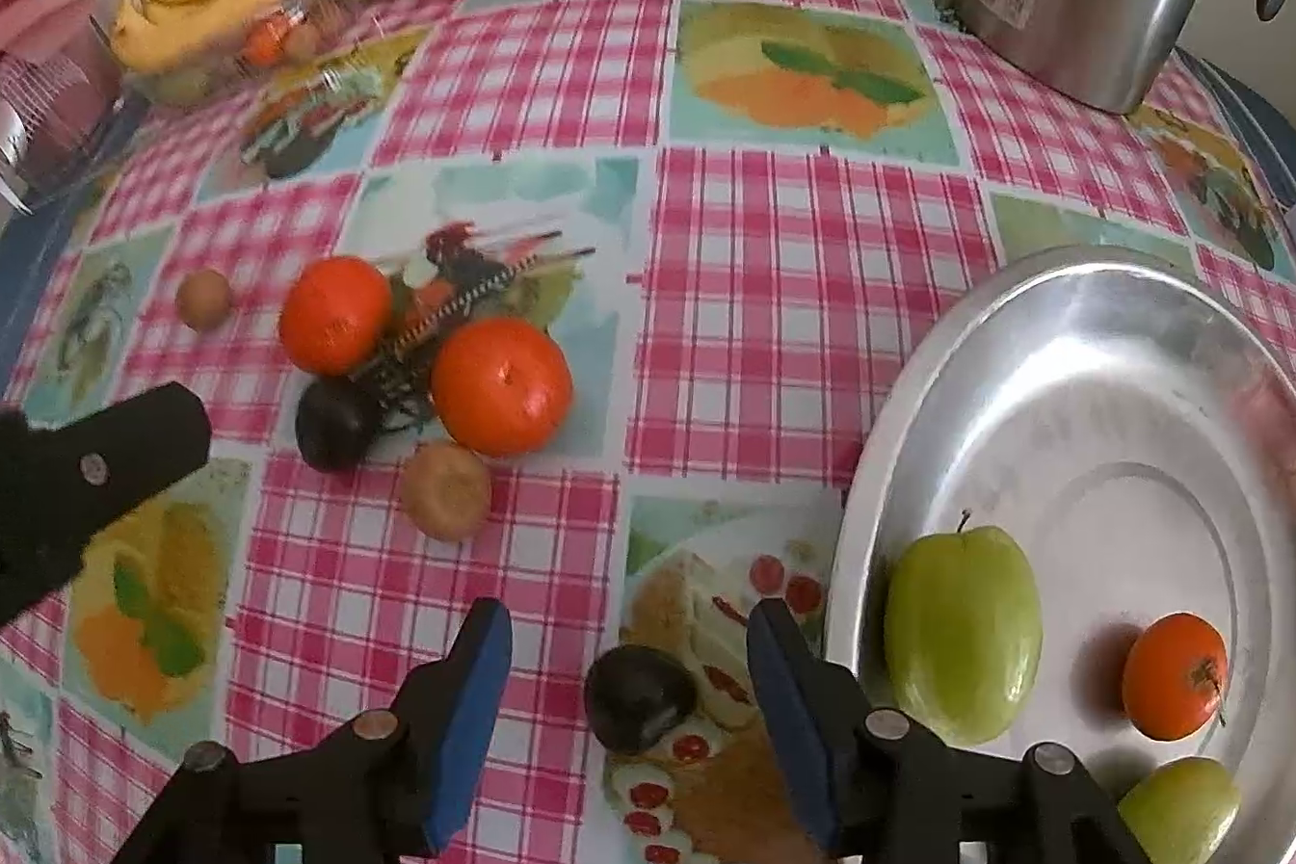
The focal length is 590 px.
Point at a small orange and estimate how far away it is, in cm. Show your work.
Pixel: (500, 384)
Opposite edges: (431, 398), (569, 375)
Size in the image = sqrt((569 - 431)^2 + (398 - 375)^2) = 140 px
Actual size ≈ 3.6 cm
Depth = focal length * actual size / size in the image = 590 * 3.6 / 140 = 15.2 cm
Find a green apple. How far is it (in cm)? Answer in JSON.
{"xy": [961, 615], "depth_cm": 10.6}
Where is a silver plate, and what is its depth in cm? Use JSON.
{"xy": [1089, 402], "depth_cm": 14.5}
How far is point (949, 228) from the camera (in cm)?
17.1
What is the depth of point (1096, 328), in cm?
14.0
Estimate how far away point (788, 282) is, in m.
0.170
